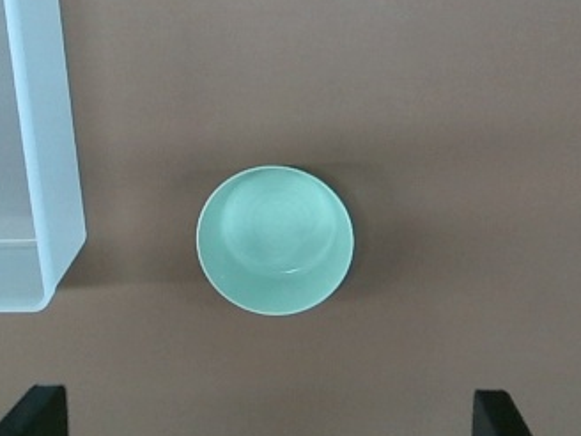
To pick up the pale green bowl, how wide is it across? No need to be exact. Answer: 5 inches
